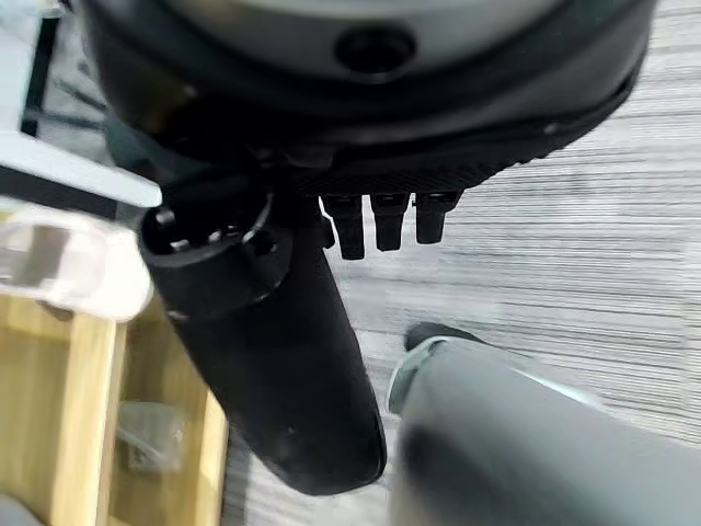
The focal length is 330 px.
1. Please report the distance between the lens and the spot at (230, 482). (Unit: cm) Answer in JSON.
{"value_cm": 59.2}
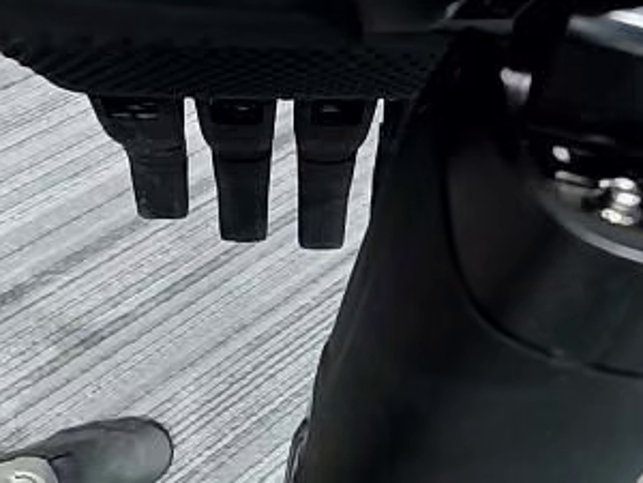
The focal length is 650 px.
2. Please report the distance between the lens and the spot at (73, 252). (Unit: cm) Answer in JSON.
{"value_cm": 57.6}
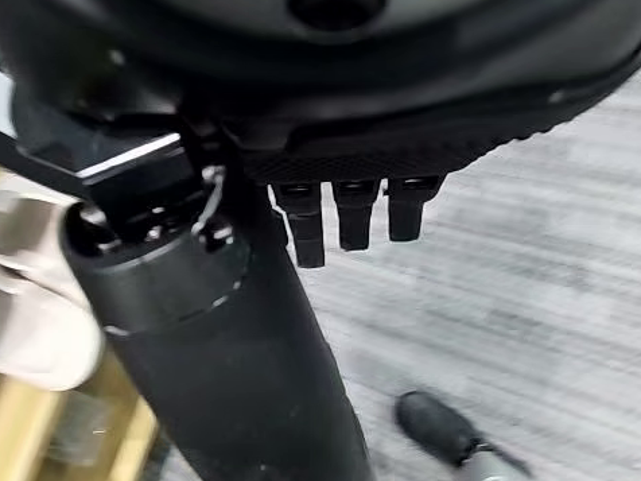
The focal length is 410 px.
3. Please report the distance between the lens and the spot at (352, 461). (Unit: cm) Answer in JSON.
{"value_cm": 8.3}
